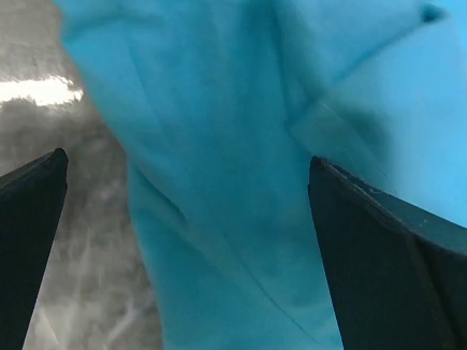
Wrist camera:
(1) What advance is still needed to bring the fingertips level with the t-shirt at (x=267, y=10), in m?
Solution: approx. 0.049 m
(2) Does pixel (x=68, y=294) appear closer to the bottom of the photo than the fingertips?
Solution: yes
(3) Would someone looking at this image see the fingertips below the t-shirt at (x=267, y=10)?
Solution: yes
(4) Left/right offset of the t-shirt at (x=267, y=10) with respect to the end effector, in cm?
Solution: right 2.9 cm
